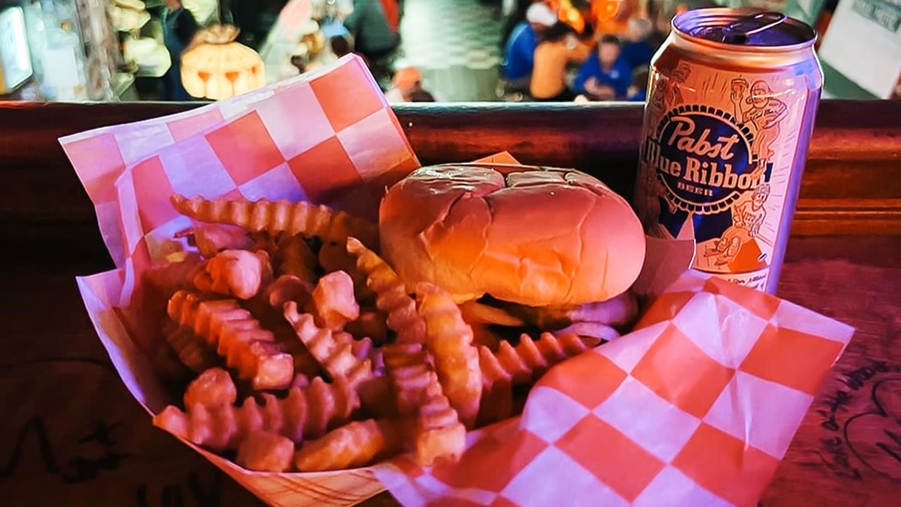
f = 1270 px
**Question:** How far away from the viewer does the beer can located at (730, 138) sit? A rough figure will do.
**Answer:** 48 cm

**Question:** Camera distance of the crinkle cut fry located at (279, 217)? A rough figure will do.
**Answer:** 48 cm

**Question:** Checking: how far is the pile of fries from my camera right now? A rough figure will do.
**Answer:** 42 cm

**Question:** Give me the range from the camera to the hamburger. A rough figure will do.
**Answer:** 46 cm

**Question:** is the surface at (545, 139) more distant from the lens than the surface at (218, 229)
Return a boolean.
**Answer:** true

**Question:** I'd like to know the distance between the crinkle cut fry located at (279, 217) and the hamburger located at (517, 241). A rough figure will do.
**Answer:** 9 cm

**Question:** What's the distance to the surface at (262, 124) from the camera position? A rough figure will do.
**Answer:** 53 cm

